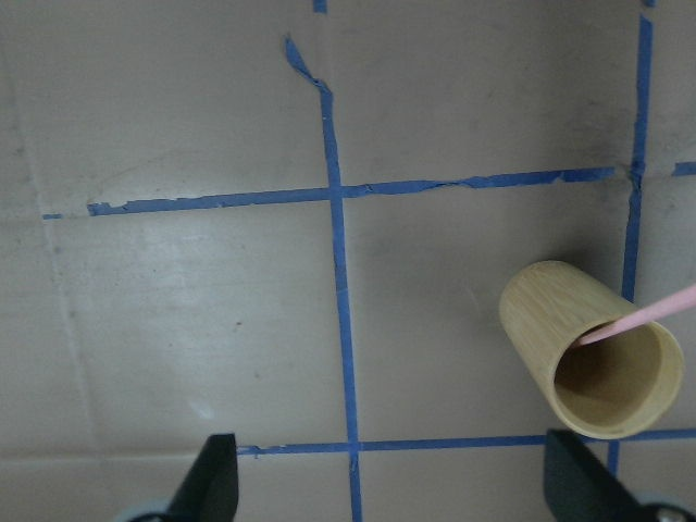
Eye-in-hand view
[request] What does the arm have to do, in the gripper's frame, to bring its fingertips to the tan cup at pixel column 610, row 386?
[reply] right: 169 millimeters; down: 47 millimeters; forward: 186 millimeters
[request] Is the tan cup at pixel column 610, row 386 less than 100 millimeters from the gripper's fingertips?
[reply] nope
